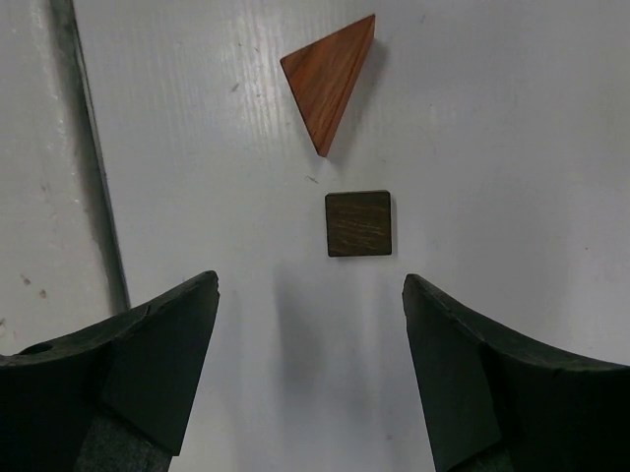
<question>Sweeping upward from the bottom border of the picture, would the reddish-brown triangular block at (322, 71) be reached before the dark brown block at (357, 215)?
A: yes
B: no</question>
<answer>B</answer>
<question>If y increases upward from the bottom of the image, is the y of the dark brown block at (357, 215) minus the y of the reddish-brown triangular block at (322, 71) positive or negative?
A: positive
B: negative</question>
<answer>B</answer>
